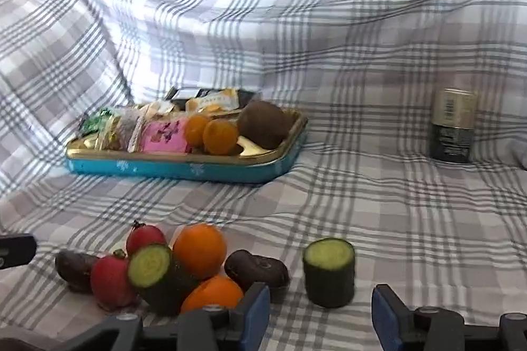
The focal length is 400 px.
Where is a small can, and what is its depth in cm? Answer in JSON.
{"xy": [452, 119], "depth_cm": 48.4}
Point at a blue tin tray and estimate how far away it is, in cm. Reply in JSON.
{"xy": [255, 164], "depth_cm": 40.5}
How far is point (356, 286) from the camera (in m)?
0.282
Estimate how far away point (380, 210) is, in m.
0.381
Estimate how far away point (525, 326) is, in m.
0.079
